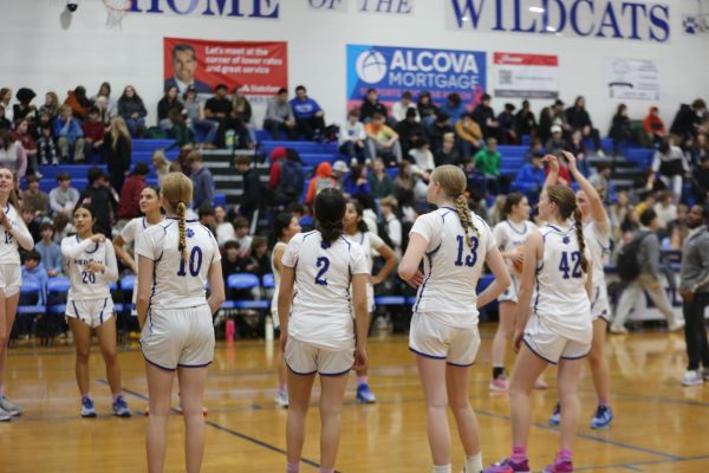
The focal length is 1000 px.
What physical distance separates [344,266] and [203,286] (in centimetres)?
83

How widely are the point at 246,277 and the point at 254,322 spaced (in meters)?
0.74

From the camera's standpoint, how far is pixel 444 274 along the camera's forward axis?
18.7ft

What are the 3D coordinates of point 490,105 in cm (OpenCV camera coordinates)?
(314, -300, 2295)

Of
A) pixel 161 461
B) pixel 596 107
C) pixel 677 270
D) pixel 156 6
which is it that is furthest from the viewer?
pixel 596 107

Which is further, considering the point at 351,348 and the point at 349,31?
the point at 349,31

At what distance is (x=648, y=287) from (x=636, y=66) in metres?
10.2

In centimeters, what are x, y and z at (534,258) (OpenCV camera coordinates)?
(114, 14, 633)

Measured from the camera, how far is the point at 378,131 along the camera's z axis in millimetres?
19984

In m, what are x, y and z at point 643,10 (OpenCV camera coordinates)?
(7.05, -5.52, 24.34)

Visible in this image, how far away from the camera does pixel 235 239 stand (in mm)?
15773

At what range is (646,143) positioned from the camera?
2358 cm

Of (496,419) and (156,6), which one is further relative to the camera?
(156,6)

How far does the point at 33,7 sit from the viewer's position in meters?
19.7

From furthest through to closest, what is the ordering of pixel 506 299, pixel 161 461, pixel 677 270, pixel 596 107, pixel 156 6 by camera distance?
pixel 596 107 > pixel 156 6 > pixel 677 270 > pixel 506 299 > pixel 161 461

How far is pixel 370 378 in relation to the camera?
423 inches

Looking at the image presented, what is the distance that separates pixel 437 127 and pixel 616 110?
5.90 metres

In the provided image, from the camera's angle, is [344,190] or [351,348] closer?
[351,348]

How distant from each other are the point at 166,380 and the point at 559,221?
2.67 metres

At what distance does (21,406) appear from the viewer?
913 centimetres

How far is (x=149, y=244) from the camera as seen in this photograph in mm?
5566

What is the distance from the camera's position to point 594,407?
8.92m

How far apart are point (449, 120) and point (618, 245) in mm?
5231
